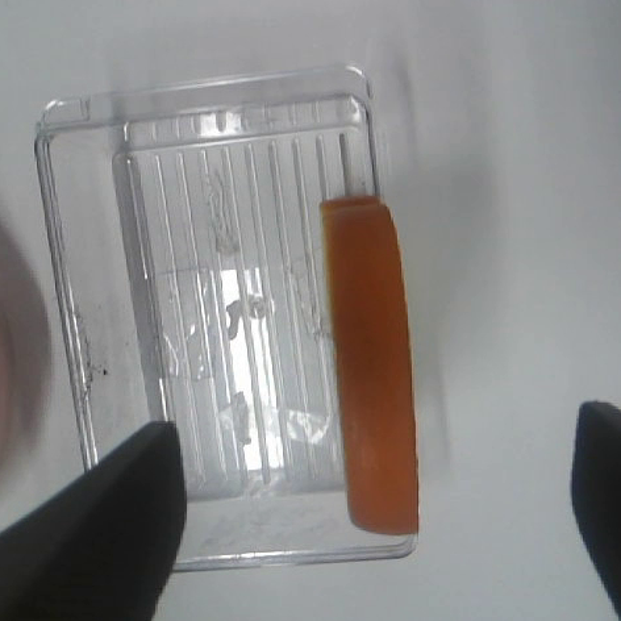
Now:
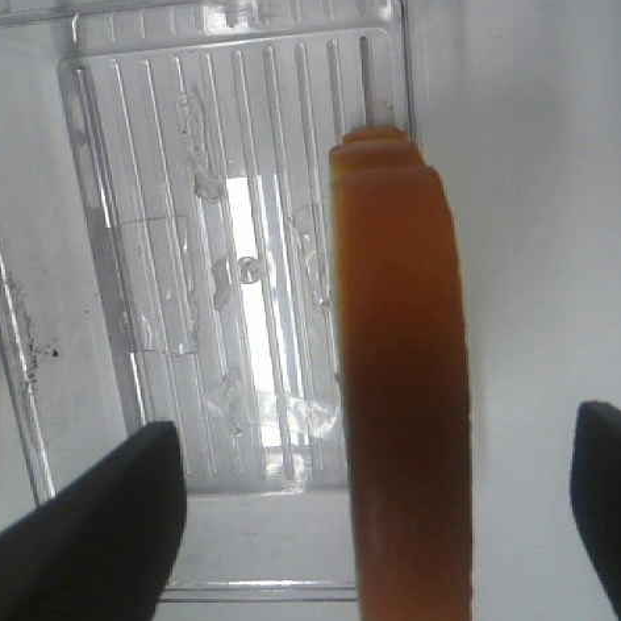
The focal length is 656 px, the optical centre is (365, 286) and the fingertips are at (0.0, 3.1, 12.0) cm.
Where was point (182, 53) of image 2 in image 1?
[207, 147]
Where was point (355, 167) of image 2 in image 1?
[334, 208]
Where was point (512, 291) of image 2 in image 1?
[463, 321]
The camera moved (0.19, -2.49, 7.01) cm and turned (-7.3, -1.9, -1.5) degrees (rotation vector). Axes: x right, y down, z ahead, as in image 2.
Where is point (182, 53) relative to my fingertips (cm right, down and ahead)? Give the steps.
Match in image 1: (207, 147)
Lens distortion: small
With the camera's turn undone = (207, 147) rotated by (7.3, 1.9, 1.5) degrees = (229, 54)
Parallax in x = 229 - 182 = 47 px
Pixels from centre = 229 - 365 = -136 px
Depth = (focal length * move right - pixels from centre * move ahead) / parallax = (656 * 0.19 - (-136) * 7.01) / 47 = (124.64 - (-953.36)) / 47 = 1078 / 47 = 22.9 cm
Right of the camera = (x - centre x) * depth / focal length = (182 - 365) * 22.9 / 656 = -6.4 cm
Down from the camera = (y - centre y) * depth / focal length = (53 - 286) * 22.9 / 656 = -8.1 cm
Offset = (right, down, depth) - fingertips = (-6.4, -8.1, 22.9) - (0.0, 3.1, 12.0) = (-6.4, -11.2, 10.9) cm
Between the fingers? no
